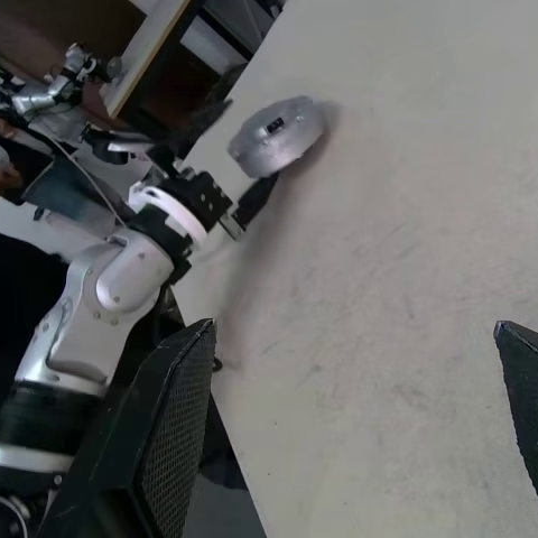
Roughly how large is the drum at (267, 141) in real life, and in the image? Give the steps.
Physical size ≈ 9.1 cm
Endpoints: (237, 162), (320, 107)
Size in pixels = √((320 - 237)² + (162 - 107)²) = 100 px
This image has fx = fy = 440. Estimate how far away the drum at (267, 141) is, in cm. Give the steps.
Depth = focal length · physical size / size in pixels = 440 · 9.1 / 100 = 40.0 cm
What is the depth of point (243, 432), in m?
0.309
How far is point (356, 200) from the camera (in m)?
0.337
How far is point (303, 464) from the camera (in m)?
0.256
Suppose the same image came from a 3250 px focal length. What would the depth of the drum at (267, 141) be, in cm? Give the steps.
Depth = focal length · physical size / size in pixels = 3250 · 9.1 / 100 = 295.8 cm
